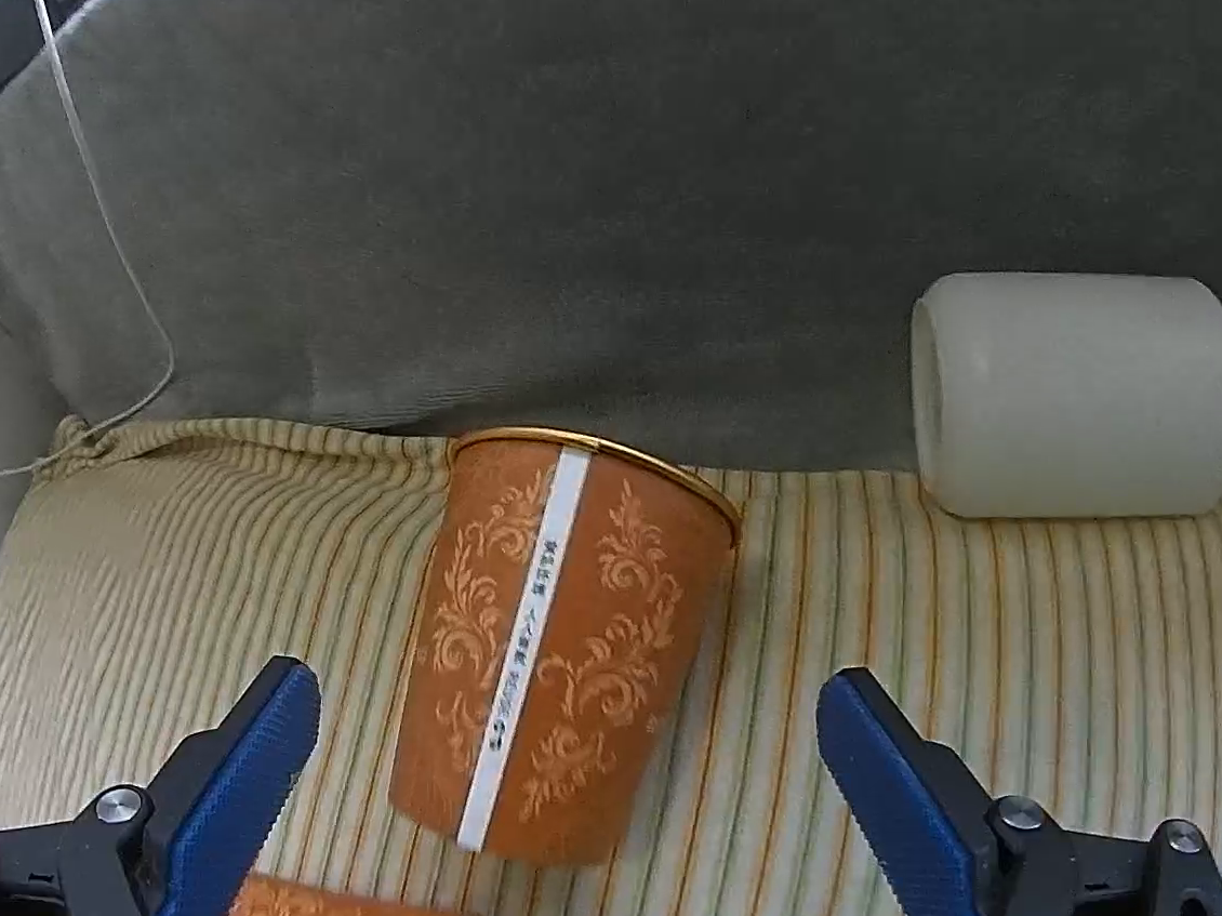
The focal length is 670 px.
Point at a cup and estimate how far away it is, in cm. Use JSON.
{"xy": [578, 562], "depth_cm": 12.7}
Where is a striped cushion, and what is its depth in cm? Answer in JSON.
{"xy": [163, 558], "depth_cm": 26.2}
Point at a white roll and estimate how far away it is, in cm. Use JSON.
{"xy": [1058, 392], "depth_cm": 13.4}
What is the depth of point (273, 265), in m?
0.218
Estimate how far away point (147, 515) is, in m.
0.281
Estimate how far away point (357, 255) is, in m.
0.207
